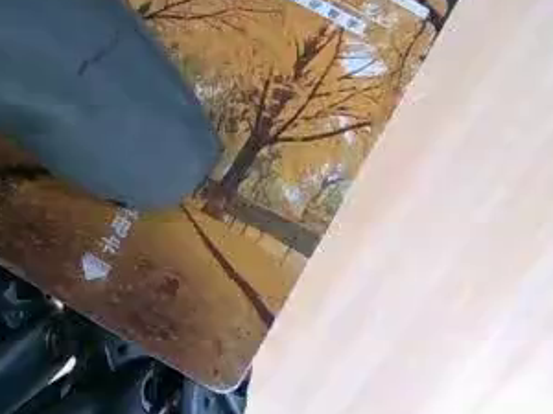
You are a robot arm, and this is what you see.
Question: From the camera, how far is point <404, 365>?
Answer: 370mm

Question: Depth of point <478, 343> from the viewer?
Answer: 385mm

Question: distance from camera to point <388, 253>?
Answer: 340mm

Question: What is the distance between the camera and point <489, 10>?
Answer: 314mm

